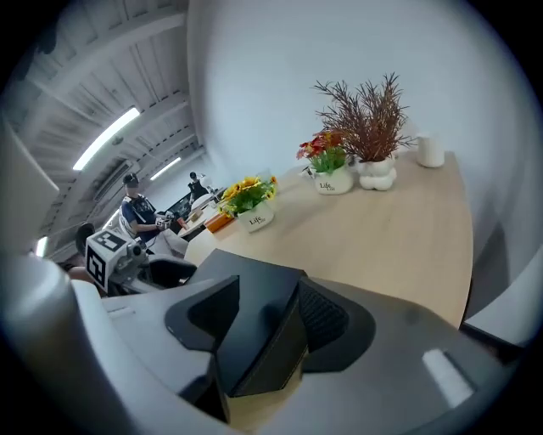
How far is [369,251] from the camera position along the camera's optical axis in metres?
0.18

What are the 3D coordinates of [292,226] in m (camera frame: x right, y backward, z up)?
(0.061, -0.357, -0.034)

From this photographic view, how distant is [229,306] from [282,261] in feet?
0.67

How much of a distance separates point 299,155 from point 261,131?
91.4 centimetres

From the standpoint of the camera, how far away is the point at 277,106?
736 millimetres

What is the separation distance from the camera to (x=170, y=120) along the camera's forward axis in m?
2.43

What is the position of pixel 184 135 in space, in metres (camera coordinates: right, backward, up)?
(-2.988, -3.508, 2.736)

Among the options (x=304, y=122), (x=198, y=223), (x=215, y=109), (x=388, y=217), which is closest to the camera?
(x=388, y=217)

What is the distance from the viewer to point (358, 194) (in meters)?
0.31

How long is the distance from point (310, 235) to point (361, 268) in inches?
5.33

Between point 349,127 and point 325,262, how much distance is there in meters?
0.31

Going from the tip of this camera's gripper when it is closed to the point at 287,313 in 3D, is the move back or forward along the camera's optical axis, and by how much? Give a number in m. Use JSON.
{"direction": "back", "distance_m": 0.021}

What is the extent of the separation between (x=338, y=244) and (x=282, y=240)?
0.15 m

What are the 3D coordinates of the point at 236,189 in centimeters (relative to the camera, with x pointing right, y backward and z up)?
(-10.8, -38.9, 8.0)

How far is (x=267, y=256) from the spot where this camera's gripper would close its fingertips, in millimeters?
206

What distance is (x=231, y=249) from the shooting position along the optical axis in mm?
429

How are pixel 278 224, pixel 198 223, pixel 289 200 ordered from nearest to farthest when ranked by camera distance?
pixel 278 224 → pixel 289 200 → pixel 198 223

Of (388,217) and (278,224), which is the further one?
(278,224)

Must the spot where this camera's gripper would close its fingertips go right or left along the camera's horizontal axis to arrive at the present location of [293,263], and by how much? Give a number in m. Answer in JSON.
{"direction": "right", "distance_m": 0.053}

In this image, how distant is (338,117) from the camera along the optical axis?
0.26m

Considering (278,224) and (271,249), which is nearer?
(271,249)

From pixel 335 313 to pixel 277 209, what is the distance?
463mm

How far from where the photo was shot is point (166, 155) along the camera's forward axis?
3.81 meters

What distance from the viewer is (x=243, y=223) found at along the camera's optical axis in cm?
44.3

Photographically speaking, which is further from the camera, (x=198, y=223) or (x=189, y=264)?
(x=198, y=223)

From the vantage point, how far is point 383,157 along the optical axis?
0.741 ft

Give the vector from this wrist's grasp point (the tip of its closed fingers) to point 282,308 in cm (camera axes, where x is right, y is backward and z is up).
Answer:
(1.7, 2.0, -2.1)
